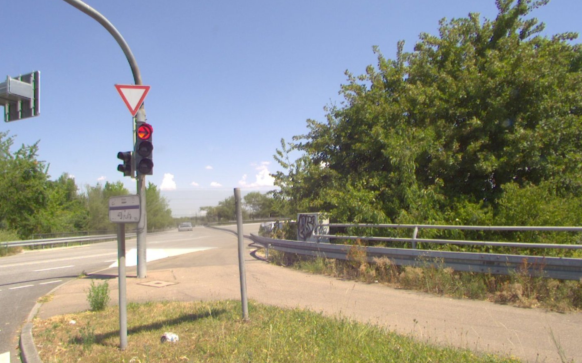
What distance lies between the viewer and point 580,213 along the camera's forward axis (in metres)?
8.18

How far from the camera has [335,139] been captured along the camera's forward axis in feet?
40.4

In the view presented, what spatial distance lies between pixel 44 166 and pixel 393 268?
33518 mm

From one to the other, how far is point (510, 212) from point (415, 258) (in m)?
2.49

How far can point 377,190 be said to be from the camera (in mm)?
10756

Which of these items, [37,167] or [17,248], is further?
[37,167]

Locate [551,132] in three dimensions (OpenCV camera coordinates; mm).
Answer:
(5261, -923, 8947)

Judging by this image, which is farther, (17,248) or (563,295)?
(17,248)

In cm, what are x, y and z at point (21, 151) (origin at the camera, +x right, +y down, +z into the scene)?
(-2126, -233, 3072)

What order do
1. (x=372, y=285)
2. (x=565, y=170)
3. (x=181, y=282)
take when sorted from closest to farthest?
(x=372, y=285) → (x=181, y=282) → (x=565, y=170)

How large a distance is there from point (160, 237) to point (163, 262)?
8896 mm

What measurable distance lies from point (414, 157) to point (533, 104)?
324 cm

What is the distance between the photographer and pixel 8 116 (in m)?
19.2

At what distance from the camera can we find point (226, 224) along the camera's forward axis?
15.9ft

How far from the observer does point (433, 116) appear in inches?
417

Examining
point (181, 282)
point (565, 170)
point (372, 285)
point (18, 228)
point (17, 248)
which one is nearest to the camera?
point (372, 285)

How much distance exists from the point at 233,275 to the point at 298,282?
1861 millimetres

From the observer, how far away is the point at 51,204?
1430 inches

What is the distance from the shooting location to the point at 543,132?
8505 mm

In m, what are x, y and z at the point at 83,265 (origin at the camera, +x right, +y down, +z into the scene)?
(-7.23, 2.78, 13.48)

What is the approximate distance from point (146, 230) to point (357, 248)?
4892mm

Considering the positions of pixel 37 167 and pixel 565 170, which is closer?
pixel 565 170

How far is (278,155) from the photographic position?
19364mm
